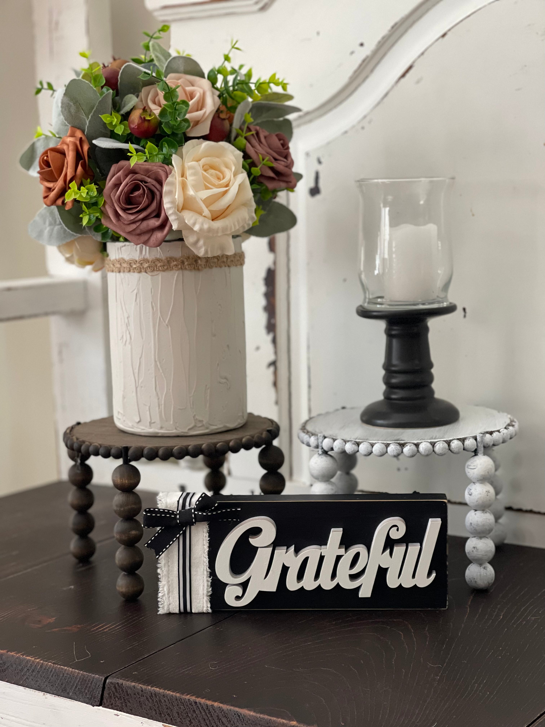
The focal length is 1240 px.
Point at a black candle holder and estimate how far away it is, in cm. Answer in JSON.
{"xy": [408, 373], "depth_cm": 106.5}
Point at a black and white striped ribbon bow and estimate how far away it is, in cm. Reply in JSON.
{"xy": [181, 520], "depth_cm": 97.5}
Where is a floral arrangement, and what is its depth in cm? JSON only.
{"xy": [161, 156], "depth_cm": 99.3}
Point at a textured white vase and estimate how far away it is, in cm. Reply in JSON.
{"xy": [176, 345], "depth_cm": 103.6}
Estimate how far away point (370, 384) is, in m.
1.206
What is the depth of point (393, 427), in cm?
105.3
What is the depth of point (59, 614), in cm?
101.1
